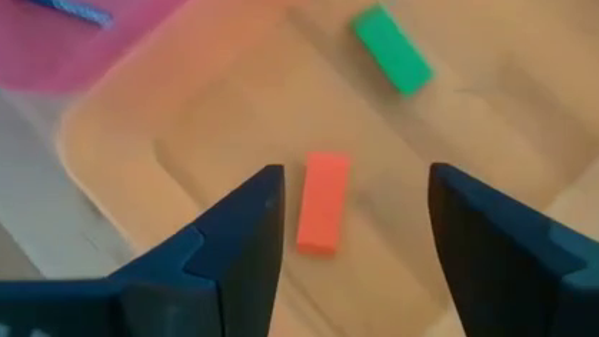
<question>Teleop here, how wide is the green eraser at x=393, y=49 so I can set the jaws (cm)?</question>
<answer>2 centimeters</answer>
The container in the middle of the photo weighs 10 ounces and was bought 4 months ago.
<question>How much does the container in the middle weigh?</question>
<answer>It weighs 10 ounces.</answer>
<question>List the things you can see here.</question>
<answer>Red block, green block, orange bin, pink container, dark gripper jaws</answer>
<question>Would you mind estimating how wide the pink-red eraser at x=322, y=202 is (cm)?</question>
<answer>2 centimeters</answer>
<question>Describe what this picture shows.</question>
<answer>A blurry view down past two dark gripper jaws into a pale orange bin holding a red block and a green block, with part of a pink container in the corner.</answer>
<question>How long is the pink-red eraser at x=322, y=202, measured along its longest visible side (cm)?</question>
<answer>5 centimeters</answer>
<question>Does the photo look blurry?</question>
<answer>Yes, the photo looks blurry.</answer>
